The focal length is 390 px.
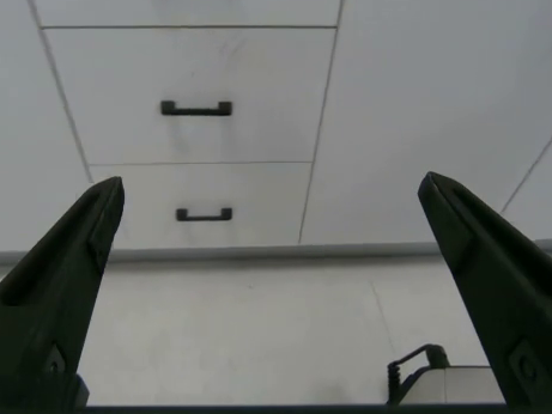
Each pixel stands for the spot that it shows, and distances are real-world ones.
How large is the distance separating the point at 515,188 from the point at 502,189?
23 mm

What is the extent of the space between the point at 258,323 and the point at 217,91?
1.516 feet

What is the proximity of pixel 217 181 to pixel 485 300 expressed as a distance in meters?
0.588

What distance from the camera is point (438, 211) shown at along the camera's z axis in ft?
0.408

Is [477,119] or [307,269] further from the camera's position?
[307,269]

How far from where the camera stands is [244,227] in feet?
2.465

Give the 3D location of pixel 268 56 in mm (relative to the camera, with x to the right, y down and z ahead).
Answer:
(-11, -202, 530)

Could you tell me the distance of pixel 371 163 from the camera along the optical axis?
67.0cm

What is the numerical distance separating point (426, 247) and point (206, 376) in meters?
0.557

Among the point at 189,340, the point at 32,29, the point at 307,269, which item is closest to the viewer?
the point at 32,29

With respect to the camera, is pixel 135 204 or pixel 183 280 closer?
pixel 135 204

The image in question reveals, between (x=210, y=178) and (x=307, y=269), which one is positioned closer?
(x=210, y=178)

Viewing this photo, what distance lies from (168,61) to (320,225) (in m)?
0.408

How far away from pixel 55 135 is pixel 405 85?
52.6 cm

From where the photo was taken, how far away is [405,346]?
0.780 meters

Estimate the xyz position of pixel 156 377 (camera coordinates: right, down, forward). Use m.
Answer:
(-0.219, 0.312, 0.691)

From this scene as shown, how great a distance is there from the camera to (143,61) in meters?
0.516

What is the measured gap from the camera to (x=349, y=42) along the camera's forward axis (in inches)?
20.80

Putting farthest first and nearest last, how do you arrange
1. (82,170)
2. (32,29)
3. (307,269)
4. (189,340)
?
1. (307,269)
2. (189,340)
3. (82,170)
4. (32,29)

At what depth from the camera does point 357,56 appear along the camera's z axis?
1.778 ft

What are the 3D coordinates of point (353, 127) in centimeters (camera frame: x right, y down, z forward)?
(11.9, -12.2, 61.9)

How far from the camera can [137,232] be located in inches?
28.77

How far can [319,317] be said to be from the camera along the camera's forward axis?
2.633 feet
